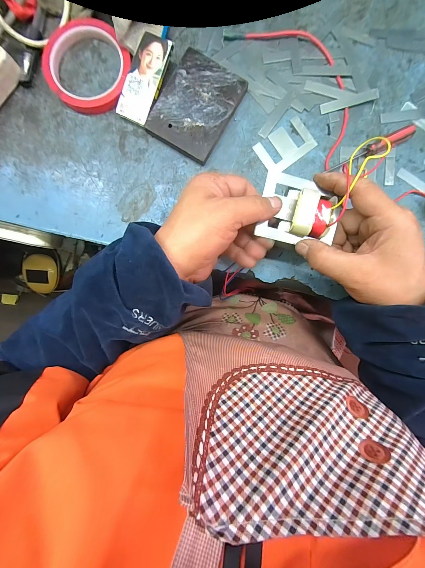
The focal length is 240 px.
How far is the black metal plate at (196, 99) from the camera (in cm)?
28.5
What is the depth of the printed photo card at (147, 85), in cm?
27.4
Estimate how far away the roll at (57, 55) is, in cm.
28.0
